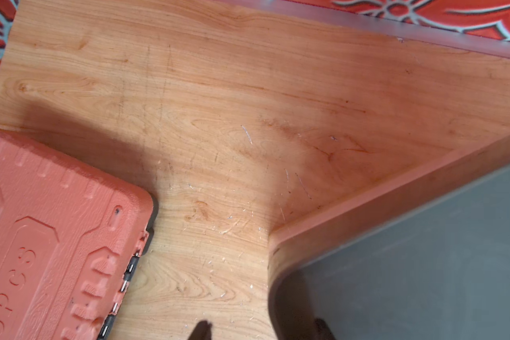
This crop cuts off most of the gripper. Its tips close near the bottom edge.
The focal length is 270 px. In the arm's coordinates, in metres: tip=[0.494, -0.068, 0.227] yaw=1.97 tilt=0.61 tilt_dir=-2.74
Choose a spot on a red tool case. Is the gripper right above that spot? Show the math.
Red tool case: at (18, 283)
Where the gripper would land: (259, 259)
Gap right in the picture: about -0.228 m
Gap up in the picture: about -0.012 m
Picture right, in the arm's axes = (cos(yaw), sin(yaw)) = (cos(1.97), sin(1.97)) = (-0.389, 0.921)
Picture up, in the arm's axes = (-sin(yaw), cos(yaw)) = (-0.921, -0.389)
Move = gap right * picture right + gap up * picture up = -0.228 * (-0.389, 0.921) + (-0.012) * (-0.921, -0.389) = (0.100, -0.205) m
Target = tip + move = (0.494, -0.068) + (0.100, -0.205) = (0.594, -0.273) m
Distance to move = sqrt(0.100^2 + (-0.205)^2) = 0.228 m
Lined up (within 0.02 m)? 0.228 >= 0.02, so no
